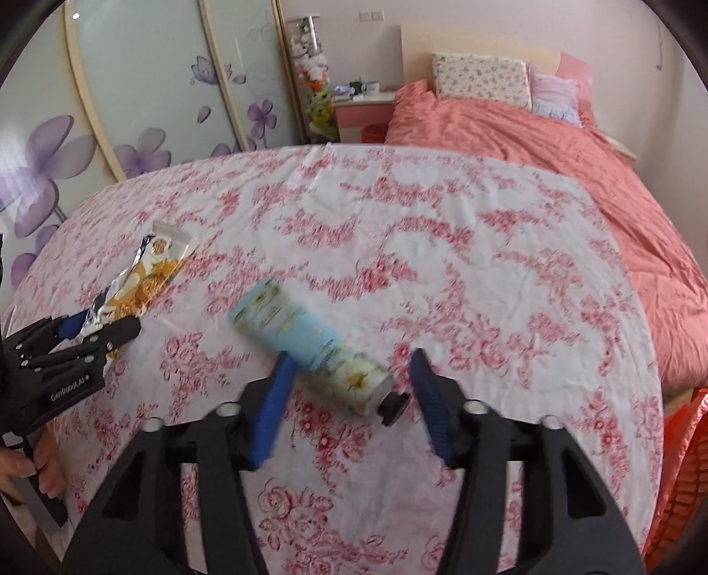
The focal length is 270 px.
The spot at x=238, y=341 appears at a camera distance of 0.152 m.
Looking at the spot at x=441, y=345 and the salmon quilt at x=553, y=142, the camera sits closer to the spot at x=441, y=345.
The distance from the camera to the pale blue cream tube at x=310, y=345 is 0.124 m.
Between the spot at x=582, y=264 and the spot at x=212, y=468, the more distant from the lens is the spot at x=582, y=264.
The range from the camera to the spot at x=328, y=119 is 1.773 m.
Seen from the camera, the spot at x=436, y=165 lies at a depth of 0.257 m.
